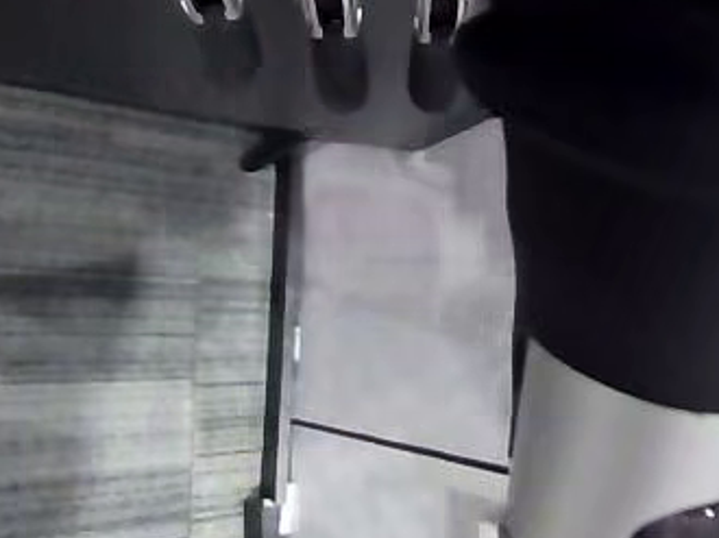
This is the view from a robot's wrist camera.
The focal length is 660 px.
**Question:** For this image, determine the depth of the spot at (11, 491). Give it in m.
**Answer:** 0.602 meters

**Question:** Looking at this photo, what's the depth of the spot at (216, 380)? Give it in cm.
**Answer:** 67.2 centimeters

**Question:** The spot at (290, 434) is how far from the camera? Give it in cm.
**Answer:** 69.8 centimeters

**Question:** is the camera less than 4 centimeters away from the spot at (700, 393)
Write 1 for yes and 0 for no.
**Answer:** 0

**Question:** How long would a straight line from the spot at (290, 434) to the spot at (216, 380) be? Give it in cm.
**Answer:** 9.4 centimeters

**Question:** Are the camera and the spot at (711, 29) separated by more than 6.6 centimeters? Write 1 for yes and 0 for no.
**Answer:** 0

